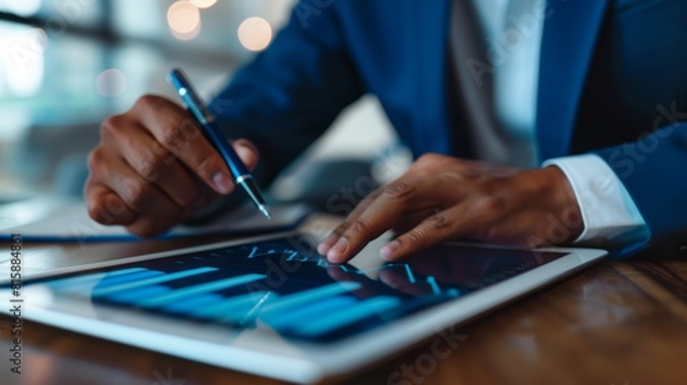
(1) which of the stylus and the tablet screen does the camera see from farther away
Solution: stylus
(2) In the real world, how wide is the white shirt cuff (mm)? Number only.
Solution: 66
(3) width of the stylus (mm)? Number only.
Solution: 9
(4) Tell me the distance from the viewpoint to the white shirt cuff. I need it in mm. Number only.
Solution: 589
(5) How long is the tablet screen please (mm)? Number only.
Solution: 263
